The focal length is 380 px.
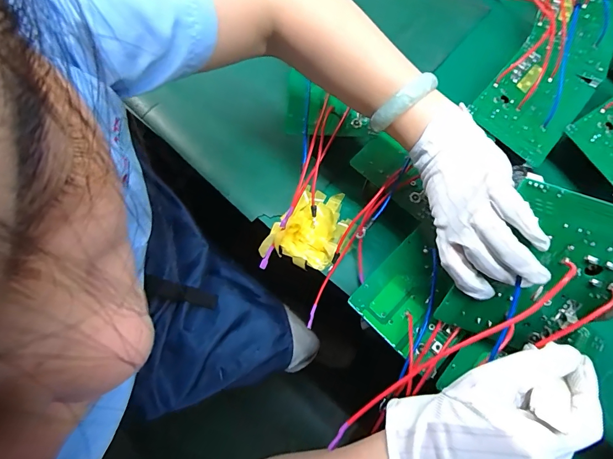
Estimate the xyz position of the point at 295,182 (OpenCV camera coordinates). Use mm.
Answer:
(-14, -63, 503)

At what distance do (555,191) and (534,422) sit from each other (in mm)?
153

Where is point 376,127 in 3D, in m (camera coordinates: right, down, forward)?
(0.065, -0.095, 0.351)

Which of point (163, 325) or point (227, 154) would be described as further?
point (163, 325)

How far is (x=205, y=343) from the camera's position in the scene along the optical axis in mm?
588

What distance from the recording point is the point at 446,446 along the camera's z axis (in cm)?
24.7

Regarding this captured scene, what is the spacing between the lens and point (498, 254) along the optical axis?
0.921 feet

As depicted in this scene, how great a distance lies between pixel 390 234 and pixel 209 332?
12.92 inches

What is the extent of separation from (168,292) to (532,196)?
1.567 feet

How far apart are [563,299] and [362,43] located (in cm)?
27.1

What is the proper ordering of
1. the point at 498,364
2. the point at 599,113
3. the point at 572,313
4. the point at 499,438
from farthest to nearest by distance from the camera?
the point at 599,113 > the point at 572,313 > the point at 498,364 > the point at 499,438

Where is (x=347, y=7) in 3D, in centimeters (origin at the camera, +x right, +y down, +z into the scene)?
(3.4, -18.3, 31.1)

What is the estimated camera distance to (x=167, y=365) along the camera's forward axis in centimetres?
57.5

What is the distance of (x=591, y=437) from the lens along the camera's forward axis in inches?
8.80

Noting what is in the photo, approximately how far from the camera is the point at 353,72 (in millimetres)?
321

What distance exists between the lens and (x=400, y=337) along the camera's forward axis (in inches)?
15.13

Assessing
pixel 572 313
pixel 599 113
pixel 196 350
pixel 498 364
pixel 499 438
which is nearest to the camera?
pixel 499 438

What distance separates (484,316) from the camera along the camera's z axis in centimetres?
34.2

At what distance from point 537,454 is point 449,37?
0.582 m

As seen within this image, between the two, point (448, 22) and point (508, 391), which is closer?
point (508, 391)

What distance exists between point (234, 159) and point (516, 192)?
1.141ft

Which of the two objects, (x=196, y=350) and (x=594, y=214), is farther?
(x=196, y=350)

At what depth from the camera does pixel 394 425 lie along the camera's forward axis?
0.912 ft
